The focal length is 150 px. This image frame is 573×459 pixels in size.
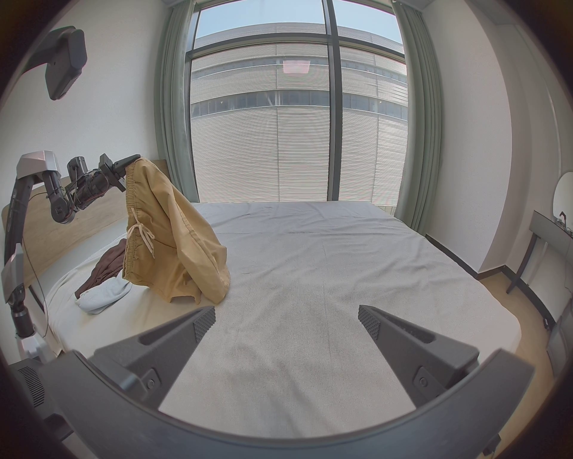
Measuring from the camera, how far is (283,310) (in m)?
0.363

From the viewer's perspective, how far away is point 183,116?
106.1cm

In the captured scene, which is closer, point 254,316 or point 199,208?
point 254,316

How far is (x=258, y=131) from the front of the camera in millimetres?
1292

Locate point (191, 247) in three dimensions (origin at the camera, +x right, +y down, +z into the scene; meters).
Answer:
(-0.236, 0.045, 0.348)

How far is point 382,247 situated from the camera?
2.041ft

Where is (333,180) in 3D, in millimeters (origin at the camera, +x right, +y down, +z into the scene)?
(433, -454, 1343)

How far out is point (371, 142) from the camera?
1.207 metres

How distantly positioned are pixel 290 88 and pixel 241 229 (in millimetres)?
1375

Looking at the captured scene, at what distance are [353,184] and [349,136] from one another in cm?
44.9

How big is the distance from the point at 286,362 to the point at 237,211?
1028 millimetres

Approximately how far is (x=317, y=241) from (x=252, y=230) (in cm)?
34.7

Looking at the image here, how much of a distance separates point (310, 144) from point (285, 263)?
1244mm

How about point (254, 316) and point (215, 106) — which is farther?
point (215, 106)

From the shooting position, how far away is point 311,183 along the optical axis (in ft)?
4.879

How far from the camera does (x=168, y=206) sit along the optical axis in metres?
0.321

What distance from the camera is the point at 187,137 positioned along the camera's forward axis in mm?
1206

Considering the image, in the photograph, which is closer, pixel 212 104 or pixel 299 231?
pixel 299 231

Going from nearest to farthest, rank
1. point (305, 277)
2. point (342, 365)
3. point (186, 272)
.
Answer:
point (342, 365) < point (186, 272) < point (305, 277)

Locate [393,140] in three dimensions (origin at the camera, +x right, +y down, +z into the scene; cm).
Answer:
(103.6, -86.2, 116.8)

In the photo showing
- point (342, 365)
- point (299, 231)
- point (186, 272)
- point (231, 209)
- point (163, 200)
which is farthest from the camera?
point (231, 209)

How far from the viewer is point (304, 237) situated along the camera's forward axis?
2.411ft

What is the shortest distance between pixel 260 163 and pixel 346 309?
140.8cm
